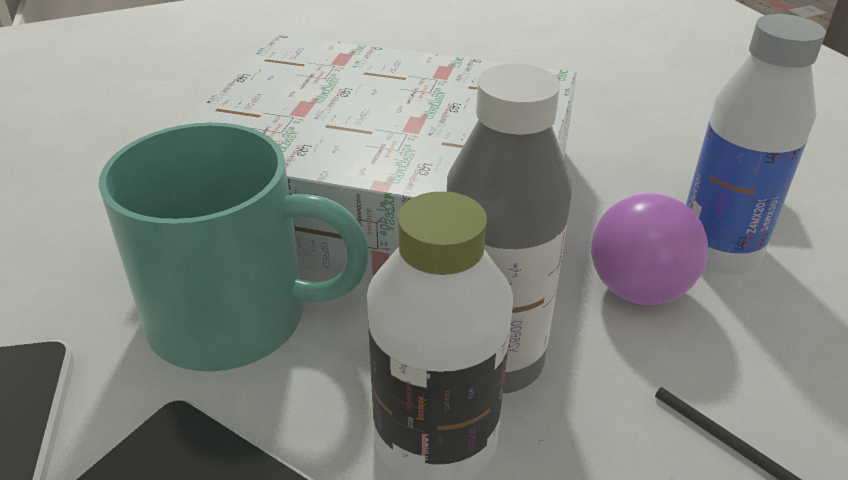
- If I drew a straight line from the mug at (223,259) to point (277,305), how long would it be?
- From the mug at (223,259) to point (277,305) it is 4.5 centimeters.
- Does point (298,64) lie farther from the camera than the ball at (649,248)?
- Yes.
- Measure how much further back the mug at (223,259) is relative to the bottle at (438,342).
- Seen from the camera, the mug at (223,259) lies further off than the bottle at (438,342) by about 6.0 centimeters.
